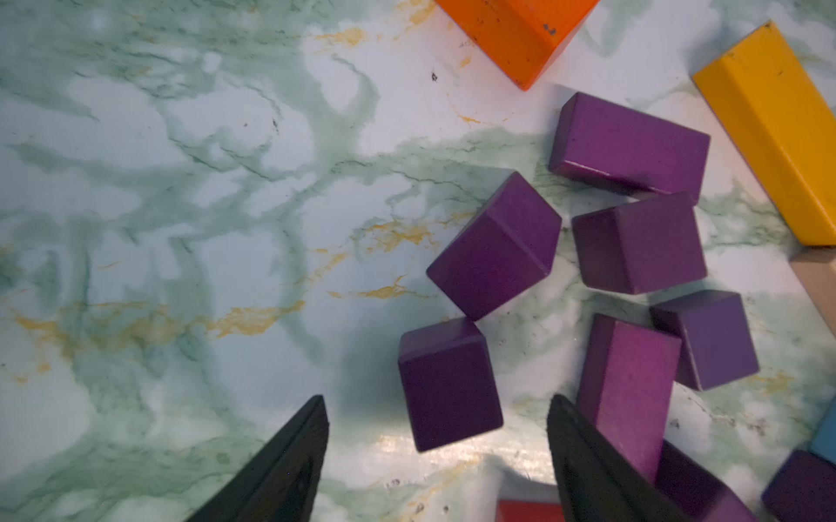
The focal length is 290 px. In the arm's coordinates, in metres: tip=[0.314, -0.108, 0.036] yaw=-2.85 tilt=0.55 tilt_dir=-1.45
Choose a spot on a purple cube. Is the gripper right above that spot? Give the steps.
Purple cube: pixel (453, 376)
Where the gripper would land: (432, 409)
Error right in the picture ≈ 0.007 m
Error up in the picture ≈ 0.010 m
Picture right, in the arm's axes = (cos(yaw), sin(yaw)) = (cos(-2.85), sin(-2.85)) = (-0.958, -0.287)
Picture up, in the arm's axes = (-sin(yaw), cos(yaw)) = (0.287, -0.958)
Move = error right × picture right + error up × picture up = 0.007 × (-0.958, -0.287) + 0.010 × (0.287, -0.958) = (-0.004, -0.012) m
Goal = tip + move = (0.314, -0.108) + (-0.004, -0.012) = (0.310, -0.120) m
Distance to move = √((-0.004)² + (-0.012)²) = 0.013 m
Lined up (within 0.02 m)? 0.013 < 0.02, so yes
